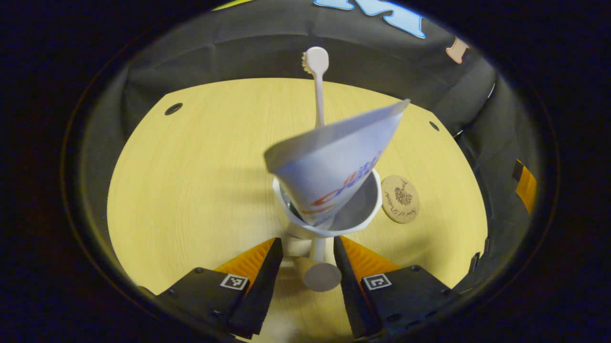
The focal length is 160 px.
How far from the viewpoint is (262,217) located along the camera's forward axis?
0.689ft

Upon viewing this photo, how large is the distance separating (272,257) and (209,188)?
182 millimetres

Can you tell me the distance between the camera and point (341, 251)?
0.110 m

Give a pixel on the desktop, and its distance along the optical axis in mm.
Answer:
(191, 190), 206 mm

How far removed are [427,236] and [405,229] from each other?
80mm

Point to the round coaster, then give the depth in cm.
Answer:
(401,199), 26.3 cm

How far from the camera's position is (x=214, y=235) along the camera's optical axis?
18.0cm

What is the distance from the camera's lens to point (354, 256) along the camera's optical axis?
97 mm

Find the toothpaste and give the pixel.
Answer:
(334, 162)

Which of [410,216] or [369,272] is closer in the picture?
[369,272]

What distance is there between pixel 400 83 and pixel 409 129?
221mm

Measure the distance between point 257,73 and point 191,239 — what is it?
1.797ft

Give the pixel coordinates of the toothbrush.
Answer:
[317,81]

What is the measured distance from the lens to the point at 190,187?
8.21 inches

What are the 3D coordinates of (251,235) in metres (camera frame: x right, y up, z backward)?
(-0.080, -0.096, -0.193)

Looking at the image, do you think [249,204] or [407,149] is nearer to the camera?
[249,204]

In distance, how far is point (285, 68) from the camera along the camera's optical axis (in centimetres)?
37.6

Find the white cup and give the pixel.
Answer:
(359, 216)

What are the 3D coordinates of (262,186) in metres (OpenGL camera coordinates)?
(-0.070, -0.020, -0.234)

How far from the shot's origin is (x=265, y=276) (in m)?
0.074

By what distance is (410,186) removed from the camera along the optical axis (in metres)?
0.281

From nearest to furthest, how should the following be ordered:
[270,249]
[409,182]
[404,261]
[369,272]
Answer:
[369,272], [270,249], [404,261], [409,182]
